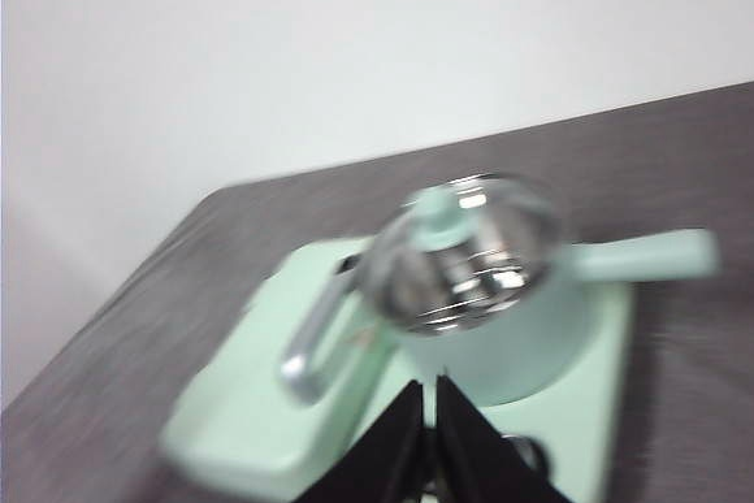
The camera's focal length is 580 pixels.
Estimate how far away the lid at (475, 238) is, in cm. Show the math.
Physical size ≈ 14.2 cm
Edges: (393, 321), (531, 183)
Size in pixels = √((531 - 393)² + (321 - 183)²) = 195 px
Distance from the camera = focal length · physical size / size in pixels = 580 · 14.2 / 195 = 42.2 cm
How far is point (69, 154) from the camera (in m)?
1.174
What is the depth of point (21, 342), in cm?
136.7
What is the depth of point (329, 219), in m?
0.838
